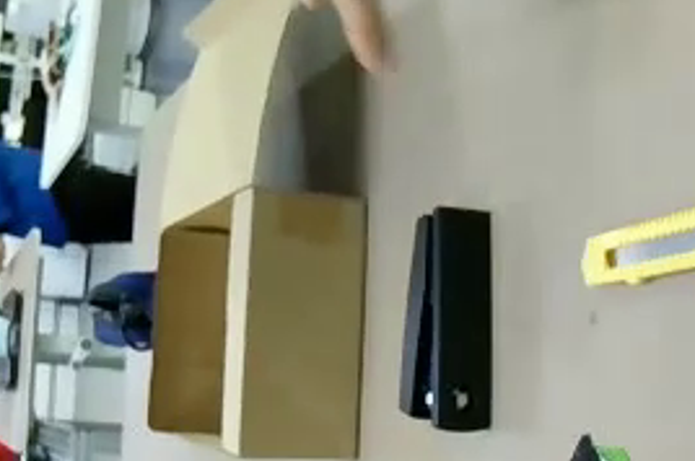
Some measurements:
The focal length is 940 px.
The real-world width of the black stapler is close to 49 millimetres.
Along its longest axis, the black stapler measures 118 millimetres.
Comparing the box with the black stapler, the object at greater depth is the box.
